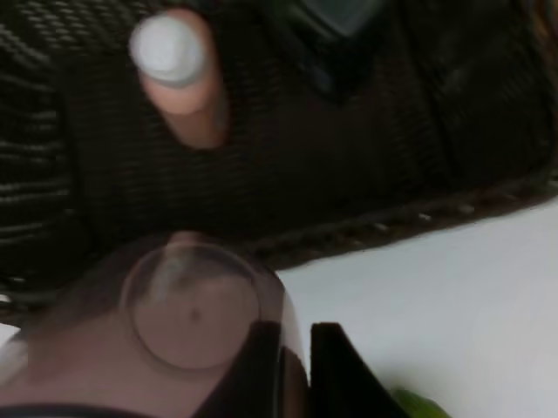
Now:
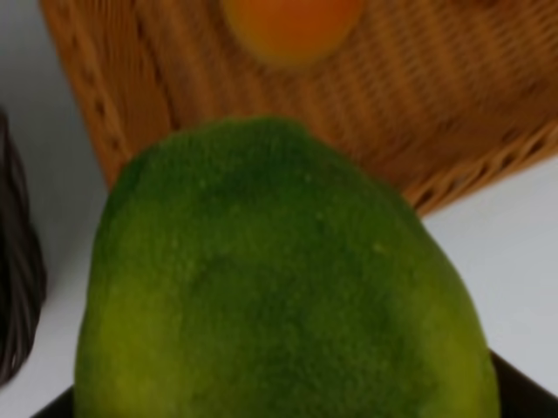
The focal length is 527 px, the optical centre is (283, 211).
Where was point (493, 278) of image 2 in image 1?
out of view
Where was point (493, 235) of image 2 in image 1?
out of view
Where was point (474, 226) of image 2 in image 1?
out of view
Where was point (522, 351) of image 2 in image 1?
out of view
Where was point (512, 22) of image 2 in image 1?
out of view
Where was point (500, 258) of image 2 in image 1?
out of view
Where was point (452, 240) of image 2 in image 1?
out of view
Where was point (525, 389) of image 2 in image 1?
on the gripper
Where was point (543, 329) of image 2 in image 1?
out of view
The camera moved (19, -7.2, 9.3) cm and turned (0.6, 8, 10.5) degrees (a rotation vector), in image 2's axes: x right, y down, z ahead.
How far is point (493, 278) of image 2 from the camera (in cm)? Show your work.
Same point in image 1: out of view, so can't triangulate
Estimated depth ~ 28.2 cm
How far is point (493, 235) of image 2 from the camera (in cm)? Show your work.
Same point in image 1: out of view, so can't triangulate
Estimated depth ~ 28.4 cm
